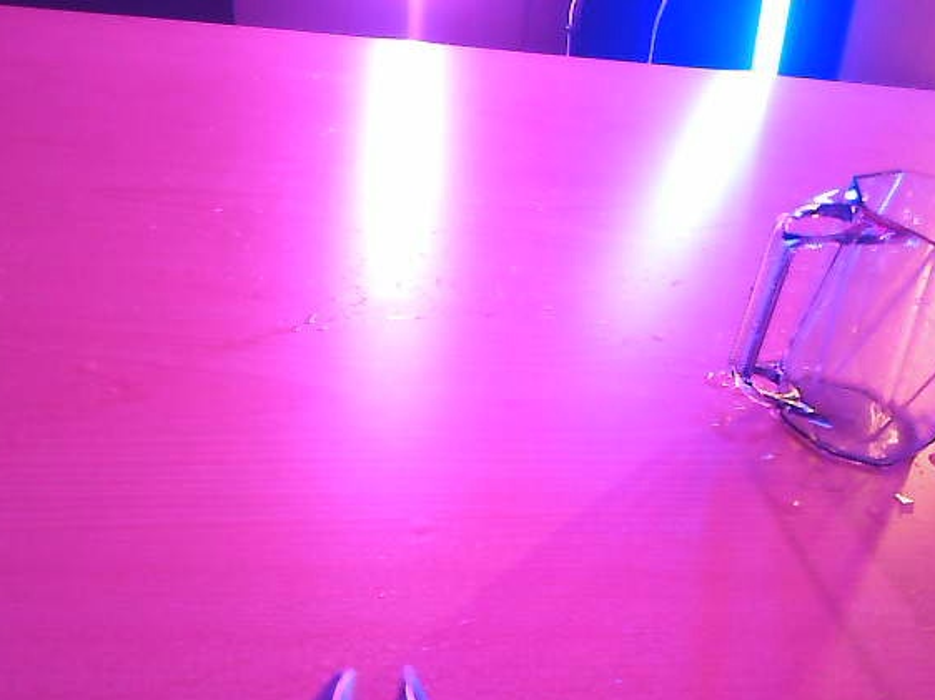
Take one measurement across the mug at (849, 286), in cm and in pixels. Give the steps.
Actual span ≈ 11.6 cm
Edge pixels: (849, 182), (849, 459)
Span in pixels = 459 - 182 = 277 px
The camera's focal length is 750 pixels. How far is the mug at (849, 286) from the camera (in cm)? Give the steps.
Distance = focal length · actual span / span in pixels = 750 · 11.6 / 277 = 31.4 cm
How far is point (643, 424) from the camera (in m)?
0.336
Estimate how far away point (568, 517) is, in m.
0.286
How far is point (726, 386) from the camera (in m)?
0.366
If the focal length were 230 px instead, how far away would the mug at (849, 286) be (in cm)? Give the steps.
Distance = focal length · actual span / span in pixels = 230 · 11.6 / 277 = 9.6 cm
